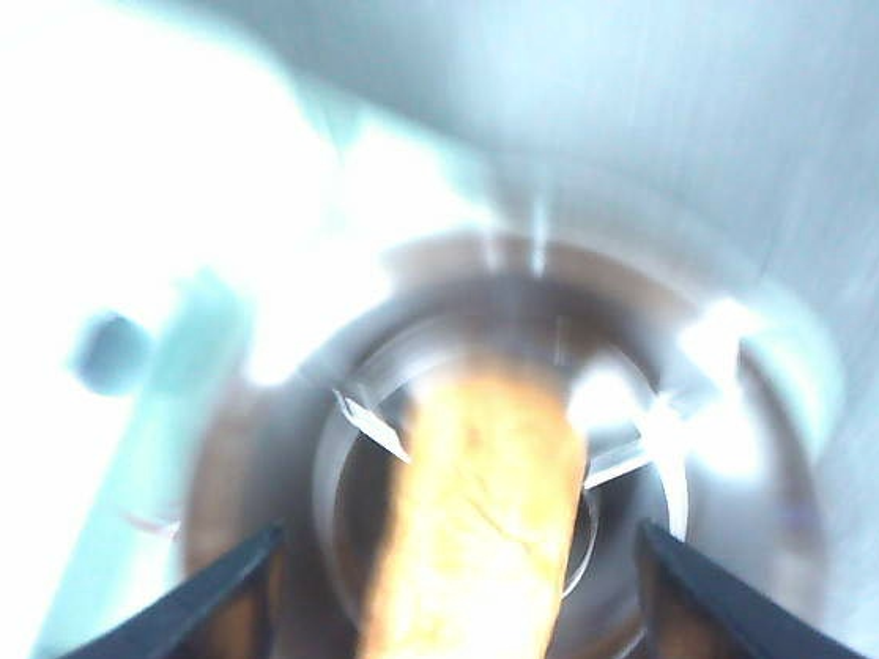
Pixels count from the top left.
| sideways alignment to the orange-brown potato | Right by 2 mm |
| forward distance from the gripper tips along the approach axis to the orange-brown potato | 37 mm |
